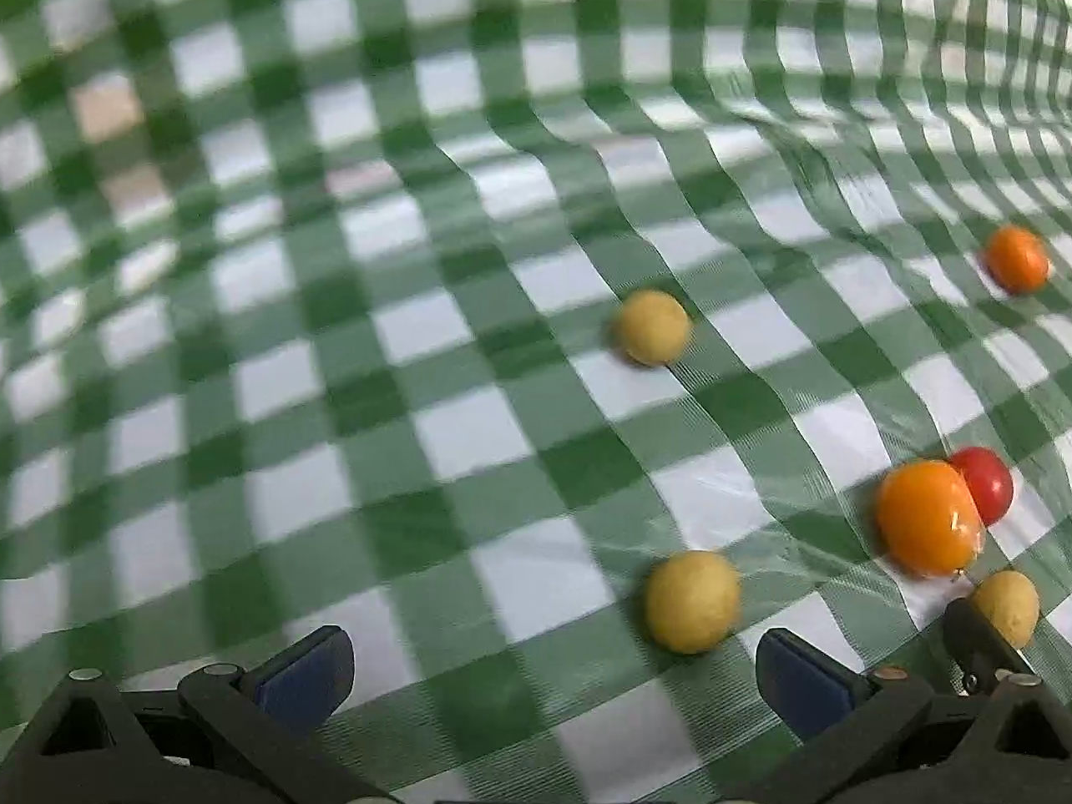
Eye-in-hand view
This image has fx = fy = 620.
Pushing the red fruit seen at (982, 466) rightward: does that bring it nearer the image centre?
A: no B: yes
A
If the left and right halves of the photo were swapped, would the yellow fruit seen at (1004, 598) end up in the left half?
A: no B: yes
B
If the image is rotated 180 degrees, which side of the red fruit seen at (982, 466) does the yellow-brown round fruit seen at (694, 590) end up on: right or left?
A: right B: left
A
